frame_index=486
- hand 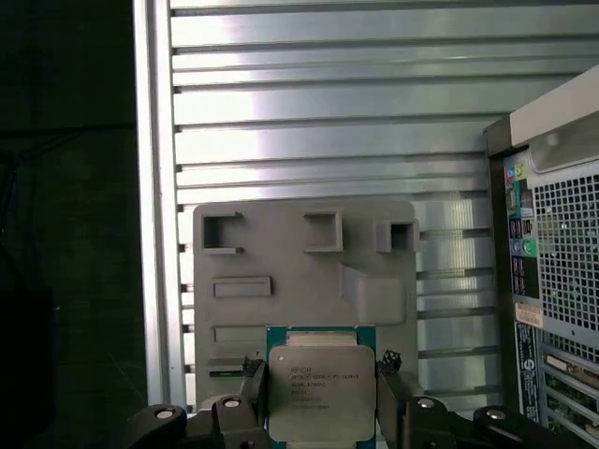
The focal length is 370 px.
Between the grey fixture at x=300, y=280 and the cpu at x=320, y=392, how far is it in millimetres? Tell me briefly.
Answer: Straight line: 217 millimeters.
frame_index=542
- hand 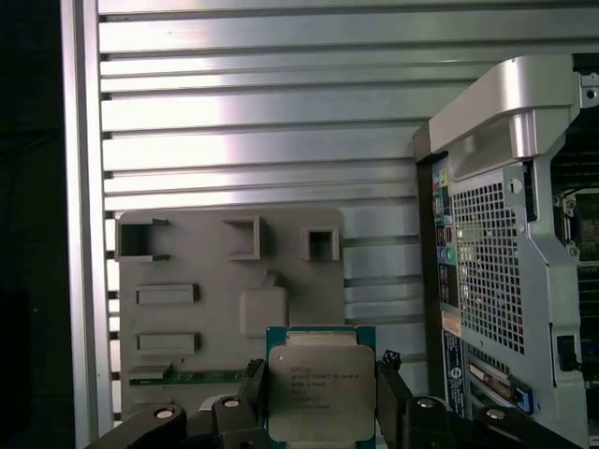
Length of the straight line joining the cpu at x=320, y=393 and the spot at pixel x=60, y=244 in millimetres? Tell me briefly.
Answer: 1298 millimeters or so.
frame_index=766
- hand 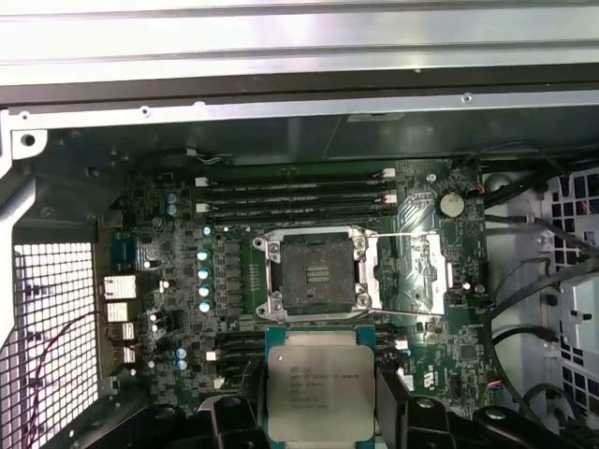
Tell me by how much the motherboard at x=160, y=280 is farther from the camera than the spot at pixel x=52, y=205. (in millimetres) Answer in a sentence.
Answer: The motherboard at x=160, y=280 is 109 millimeters farther back.
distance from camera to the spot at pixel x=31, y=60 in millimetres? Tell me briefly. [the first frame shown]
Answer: Somewhere near 1203 millimeters.
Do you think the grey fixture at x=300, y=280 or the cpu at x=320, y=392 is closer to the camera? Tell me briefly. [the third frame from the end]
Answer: The cpu.
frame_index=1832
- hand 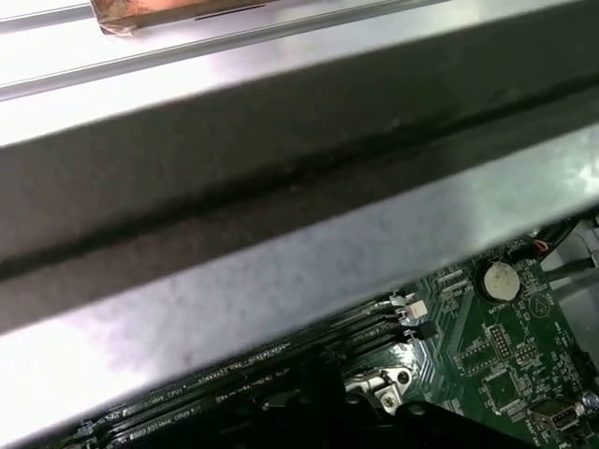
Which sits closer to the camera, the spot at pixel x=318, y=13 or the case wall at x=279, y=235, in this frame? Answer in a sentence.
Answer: That would be the case wall at x=279, y=235.
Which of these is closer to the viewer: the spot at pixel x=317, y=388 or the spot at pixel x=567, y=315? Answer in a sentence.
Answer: It's the spot at pixel x=317, y=388.
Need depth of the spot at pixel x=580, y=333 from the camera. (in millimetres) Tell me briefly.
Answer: Roughly 209 millimeters.
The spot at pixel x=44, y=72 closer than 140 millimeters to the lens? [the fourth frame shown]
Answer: no
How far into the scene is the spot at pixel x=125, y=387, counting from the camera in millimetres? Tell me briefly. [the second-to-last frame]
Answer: Maybe 287 millimeters.
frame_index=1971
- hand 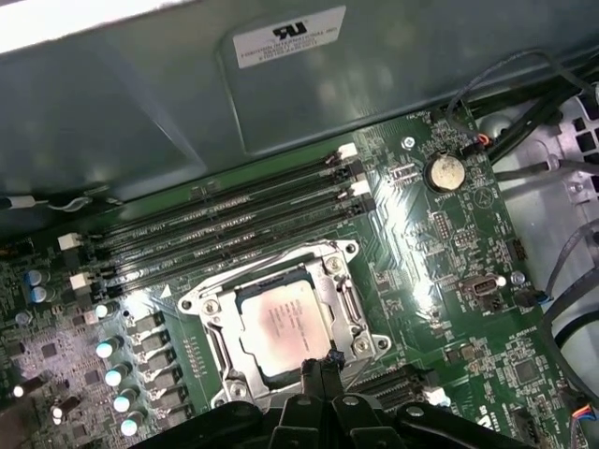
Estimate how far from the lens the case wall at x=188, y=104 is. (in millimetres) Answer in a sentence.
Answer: The camera is 119 millimeters from the case wall at x=188, y=104.
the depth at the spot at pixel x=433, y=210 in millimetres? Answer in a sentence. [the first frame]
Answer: The camera is 375 millimeters from the spot at pixel x=433, y=210.
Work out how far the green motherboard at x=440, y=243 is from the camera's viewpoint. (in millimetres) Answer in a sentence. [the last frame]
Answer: I'd estimate 214 millimeters.
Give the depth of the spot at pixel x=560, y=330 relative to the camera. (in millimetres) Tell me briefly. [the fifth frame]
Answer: 226 millimeters from the camera.
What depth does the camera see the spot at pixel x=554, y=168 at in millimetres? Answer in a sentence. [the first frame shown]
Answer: The depth is 292 millimeters.
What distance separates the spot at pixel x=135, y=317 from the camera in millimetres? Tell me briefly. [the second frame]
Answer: 358 millimeters from the camera.
